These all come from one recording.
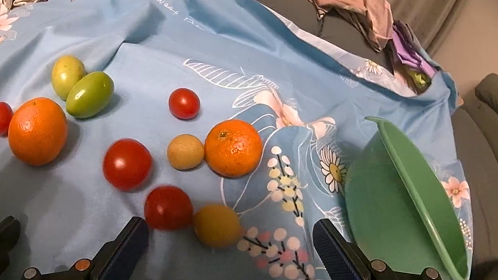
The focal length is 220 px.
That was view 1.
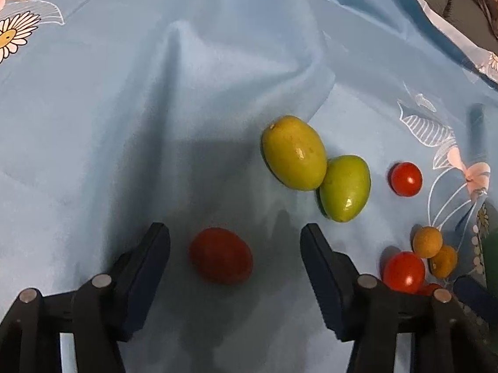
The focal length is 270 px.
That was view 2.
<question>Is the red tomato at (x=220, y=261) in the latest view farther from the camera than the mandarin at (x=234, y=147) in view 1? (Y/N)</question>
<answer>N.</answer>
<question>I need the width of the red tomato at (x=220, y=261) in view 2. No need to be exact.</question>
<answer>Approx. 3 centimeters.</answer>
